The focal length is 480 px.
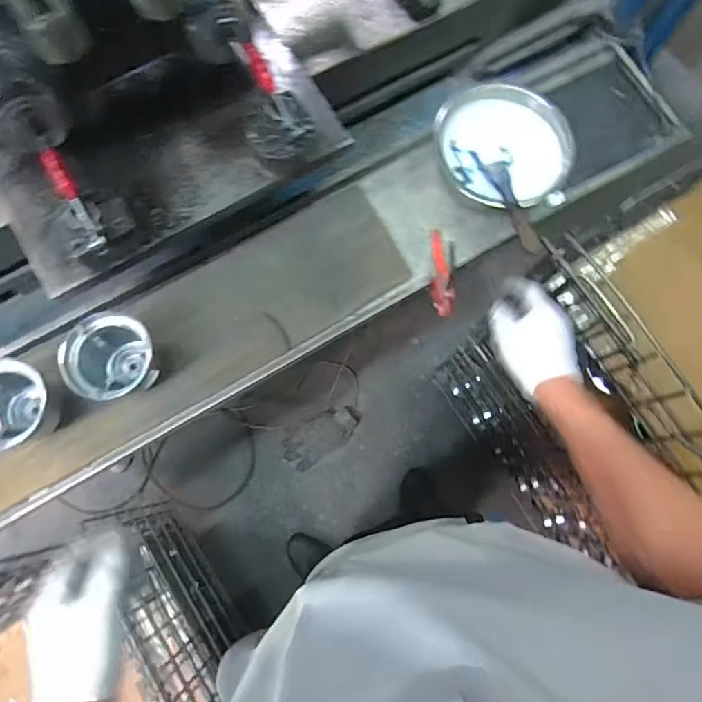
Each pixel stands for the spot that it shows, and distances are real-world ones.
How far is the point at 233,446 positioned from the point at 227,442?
1.9 cm

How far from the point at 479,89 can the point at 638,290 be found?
0.359 meters

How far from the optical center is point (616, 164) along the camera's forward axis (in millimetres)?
675

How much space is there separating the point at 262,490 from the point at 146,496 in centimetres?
29.2

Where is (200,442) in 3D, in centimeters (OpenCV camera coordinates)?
(-40.8, 24.8, 131.6)

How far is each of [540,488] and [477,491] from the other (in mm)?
205

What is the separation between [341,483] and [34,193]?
1029 millimetres

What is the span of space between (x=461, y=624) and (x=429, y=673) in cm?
2.9

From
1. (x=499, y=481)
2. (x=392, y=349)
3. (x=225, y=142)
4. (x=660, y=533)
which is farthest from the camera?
(x=392, y=349)

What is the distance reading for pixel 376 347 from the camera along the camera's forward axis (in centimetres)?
139.8

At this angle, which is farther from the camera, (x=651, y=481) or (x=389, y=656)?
(x=651, y=481)

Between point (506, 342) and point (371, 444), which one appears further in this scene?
point (371, 444)

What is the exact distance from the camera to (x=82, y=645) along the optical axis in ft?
1.236

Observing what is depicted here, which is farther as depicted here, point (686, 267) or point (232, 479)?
point (232, 479)

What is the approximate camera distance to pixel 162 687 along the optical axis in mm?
754

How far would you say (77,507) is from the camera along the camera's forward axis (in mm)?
1226

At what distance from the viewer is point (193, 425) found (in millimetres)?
1309

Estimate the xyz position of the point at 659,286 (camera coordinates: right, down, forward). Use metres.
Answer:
(0.439, -0.092, 0.690)

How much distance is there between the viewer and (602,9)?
2.183 feet

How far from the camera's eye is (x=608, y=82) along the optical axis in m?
0.707

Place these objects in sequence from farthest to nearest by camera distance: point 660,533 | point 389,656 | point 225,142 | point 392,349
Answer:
point 392,349 > point 225,142 > point 660,533 > point 389,656

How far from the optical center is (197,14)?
465 mm

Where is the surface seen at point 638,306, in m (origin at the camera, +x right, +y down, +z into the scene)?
(0.418, -0.065, 0.706)
